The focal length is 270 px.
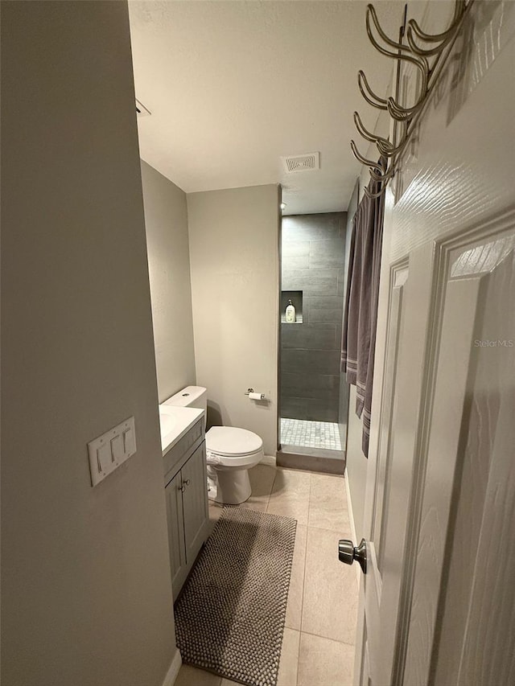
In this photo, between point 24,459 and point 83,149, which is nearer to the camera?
point 24,459

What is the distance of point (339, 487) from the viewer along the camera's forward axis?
2131 mm

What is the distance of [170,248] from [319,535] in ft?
7.32

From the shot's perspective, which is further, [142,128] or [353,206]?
[353,206]

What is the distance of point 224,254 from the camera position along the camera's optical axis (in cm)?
224

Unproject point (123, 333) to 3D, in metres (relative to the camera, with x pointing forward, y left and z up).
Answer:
(0.73, 0.36, 0.03)

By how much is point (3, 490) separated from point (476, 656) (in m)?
0.64

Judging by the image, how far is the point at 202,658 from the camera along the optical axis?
113 centimetres

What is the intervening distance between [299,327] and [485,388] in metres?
2.85

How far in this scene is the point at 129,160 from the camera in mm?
729

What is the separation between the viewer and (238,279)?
7.37 ft

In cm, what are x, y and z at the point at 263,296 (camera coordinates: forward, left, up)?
(221, -5, 39)

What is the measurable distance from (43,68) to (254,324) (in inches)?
72.8

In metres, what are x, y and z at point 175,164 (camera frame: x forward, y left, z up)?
(1.76, 0.54, 1.17)

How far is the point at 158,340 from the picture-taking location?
1896mm

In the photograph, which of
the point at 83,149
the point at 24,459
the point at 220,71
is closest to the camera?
the point at 24,459

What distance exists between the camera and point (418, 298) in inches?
15.7

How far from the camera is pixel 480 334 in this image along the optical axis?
0.24 m

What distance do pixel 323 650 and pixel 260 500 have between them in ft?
2.99

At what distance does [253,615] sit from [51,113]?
1.94 meters

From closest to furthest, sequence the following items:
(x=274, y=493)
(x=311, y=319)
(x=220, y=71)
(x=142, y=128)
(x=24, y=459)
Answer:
1. (x=24, y=459)
2. (x=220, y=71)
3. (x=142, y=128)
4. (x=274, y=493)
5. (x=311, y=319)

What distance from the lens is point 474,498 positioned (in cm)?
24

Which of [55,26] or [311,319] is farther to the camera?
[311,319]
